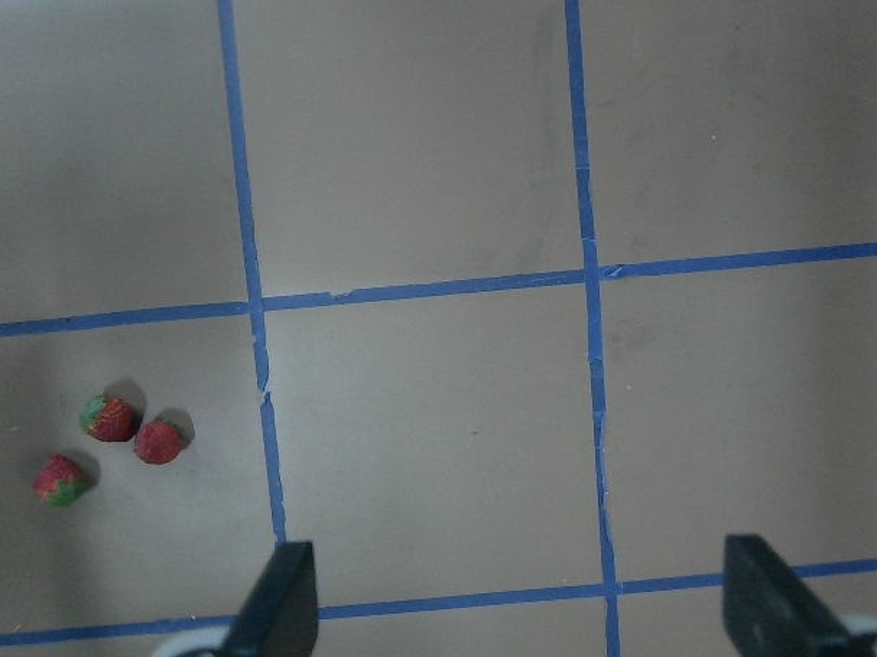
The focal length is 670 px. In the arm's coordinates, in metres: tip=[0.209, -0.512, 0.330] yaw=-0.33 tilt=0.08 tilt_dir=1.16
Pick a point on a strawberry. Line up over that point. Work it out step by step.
Strawberry: at (59, 484)
Where the gripper would land: (483, 379)
Offset right in the image ≈ -0.299 m
Offset up in the image ≈ -0.064 m
Image right, in the arm's axes = (cos(yaw), sin(yaw)) = (cos(-0.33), sin(-0.33)) = (0.946, -0.324)
Image up, in the arm's axes = (-sin(yaw), cos(yaw)) = (0.324, 0.946)
Move = offset right × image right + offset up × image up = -0.299 × (0.946, -0.324) + (-0.064) × (0.324, 0.946) = (-0.304, 0.036) m
New position = tip + move = (0.209, -0.512) + (-0.304, 0.036) = (-0.095, -0.476) m
Length of the move = √((-0.304)² + 0.036²) = 0.306 m
Lined up to begin with (within 0.02 m)? 0.306 ≥ 0.02, so no
